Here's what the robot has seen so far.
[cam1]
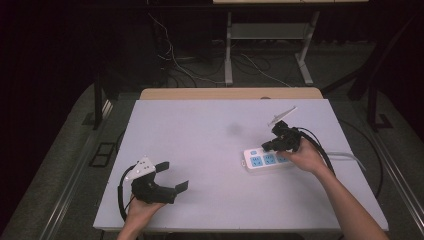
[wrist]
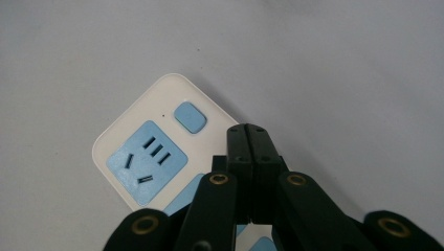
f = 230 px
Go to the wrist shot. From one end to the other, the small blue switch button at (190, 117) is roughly 1.8 cm.
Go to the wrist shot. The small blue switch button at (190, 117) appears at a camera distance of 12.1 cm.
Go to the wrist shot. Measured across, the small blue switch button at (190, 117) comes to 1.2 cm.
